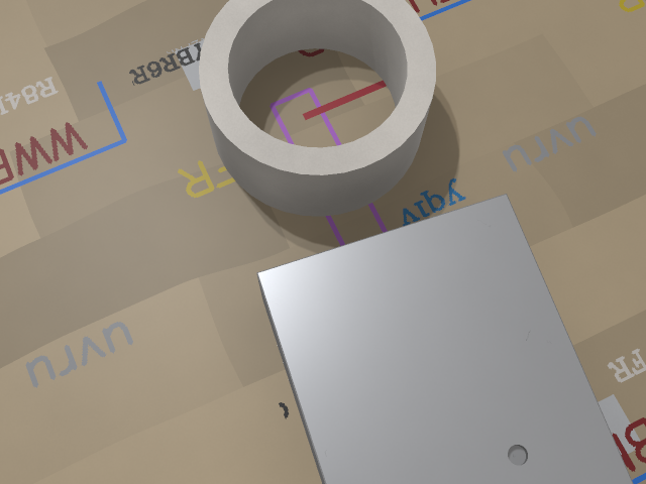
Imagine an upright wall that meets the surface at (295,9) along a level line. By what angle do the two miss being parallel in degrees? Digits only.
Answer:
0
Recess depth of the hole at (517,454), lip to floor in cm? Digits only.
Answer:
0.3
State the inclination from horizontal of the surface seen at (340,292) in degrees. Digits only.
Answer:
0
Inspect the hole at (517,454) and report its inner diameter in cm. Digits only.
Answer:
0.7
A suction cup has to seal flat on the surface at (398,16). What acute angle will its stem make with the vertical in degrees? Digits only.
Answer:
0
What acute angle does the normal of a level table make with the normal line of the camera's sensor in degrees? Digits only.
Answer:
19
